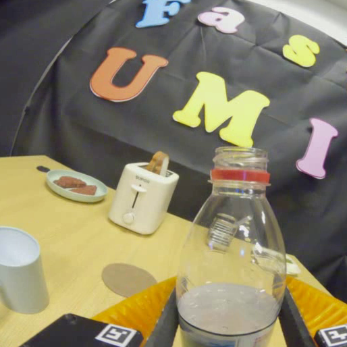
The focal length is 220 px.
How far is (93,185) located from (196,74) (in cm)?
64.9

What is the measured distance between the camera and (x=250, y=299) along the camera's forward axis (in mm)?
82

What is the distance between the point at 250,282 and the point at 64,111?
1066 millimetres

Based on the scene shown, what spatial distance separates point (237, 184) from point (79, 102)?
3.285 ft

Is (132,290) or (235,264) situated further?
(132,290)

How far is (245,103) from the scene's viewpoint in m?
0.85

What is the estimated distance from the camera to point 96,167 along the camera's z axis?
2.899 feet

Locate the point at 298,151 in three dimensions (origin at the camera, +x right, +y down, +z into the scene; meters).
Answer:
(0.514, -0.114, 0.821)

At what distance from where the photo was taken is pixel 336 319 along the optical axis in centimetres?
5.6

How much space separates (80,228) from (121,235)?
3.69 inches

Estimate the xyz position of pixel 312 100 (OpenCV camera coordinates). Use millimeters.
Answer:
(609, -413, 827)

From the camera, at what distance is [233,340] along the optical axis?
0.07 m

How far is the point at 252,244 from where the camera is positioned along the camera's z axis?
91 mm

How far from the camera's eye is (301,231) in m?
0.82

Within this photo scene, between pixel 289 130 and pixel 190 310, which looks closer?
pixel 190 310

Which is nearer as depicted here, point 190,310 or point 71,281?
point 190,310

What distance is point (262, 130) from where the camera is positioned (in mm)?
837
